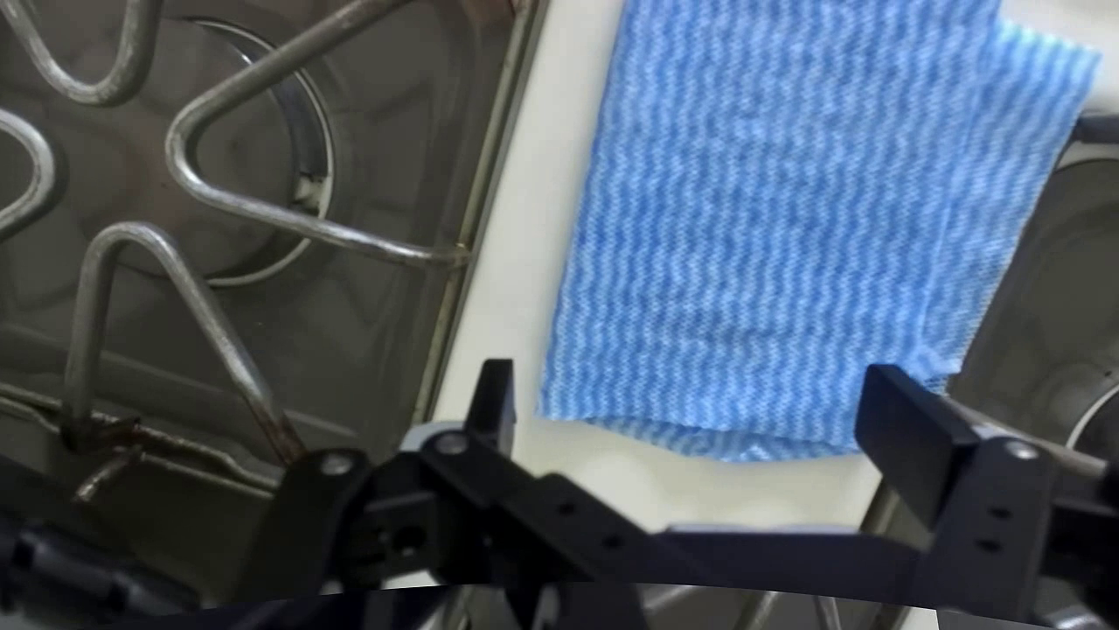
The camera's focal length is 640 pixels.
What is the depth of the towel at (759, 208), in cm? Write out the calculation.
True size ≈ 14.6 cm
Edges: (588, 170), (1005, 264)
Size in pixels = √((1005 − 588)² + (264 − 170)²) = 427 px
Depth = focal length × true size ÷ size in pixels = 640 × 14.6 ÷ 427 = 21.9 cm
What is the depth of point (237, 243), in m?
0.236
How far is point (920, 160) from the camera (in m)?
0.212
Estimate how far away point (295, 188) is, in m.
0.235
